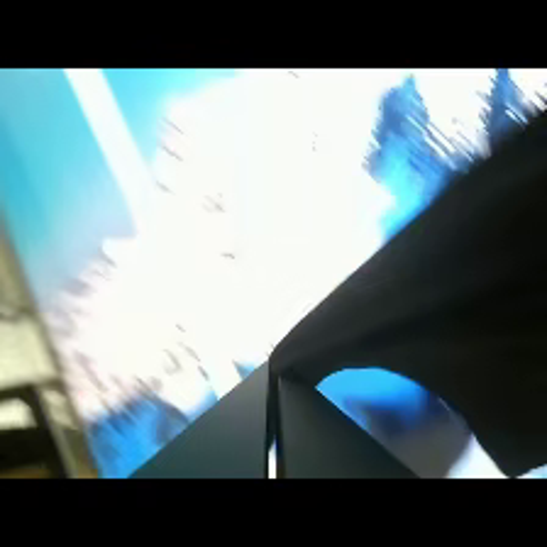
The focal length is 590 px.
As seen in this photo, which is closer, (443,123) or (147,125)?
(443,123)

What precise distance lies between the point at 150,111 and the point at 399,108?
0.220 m

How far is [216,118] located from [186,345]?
0.577ft

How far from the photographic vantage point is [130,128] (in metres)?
0.490

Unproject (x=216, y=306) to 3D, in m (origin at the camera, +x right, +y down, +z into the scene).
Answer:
(-0.029, 0.018, 0.441)

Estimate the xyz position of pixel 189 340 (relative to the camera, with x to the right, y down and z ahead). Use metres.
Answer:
(-0.052, 0.046, 0.463)

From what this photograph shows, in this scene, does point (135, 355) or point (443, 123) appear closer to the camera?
point (443, 123)

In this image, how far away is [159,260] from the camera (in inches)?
18.83

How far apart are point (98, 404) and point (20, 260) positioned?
0.610 feet

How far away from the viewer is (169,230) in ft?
1.534

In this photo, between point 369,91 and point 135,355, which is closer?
point 369,91

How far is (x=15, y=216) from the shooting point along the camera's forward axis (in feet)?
2.039

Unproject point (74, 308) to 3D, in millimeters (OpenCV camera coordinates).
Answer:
(-173, 25, 563)

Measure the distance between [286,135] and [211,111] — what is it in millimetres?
74

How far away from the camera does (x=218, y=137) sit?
0.427m

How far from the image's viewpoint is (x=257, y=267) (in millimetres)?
412

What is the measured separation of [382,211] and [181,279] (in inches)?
7.15

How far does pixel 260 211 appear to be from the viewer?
40.7 centimetres

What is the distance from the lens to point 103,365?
540mm

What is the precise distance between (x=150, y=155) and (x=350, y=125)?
187 mm

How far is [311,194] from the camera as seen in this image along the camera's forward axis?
37.8 centimetres
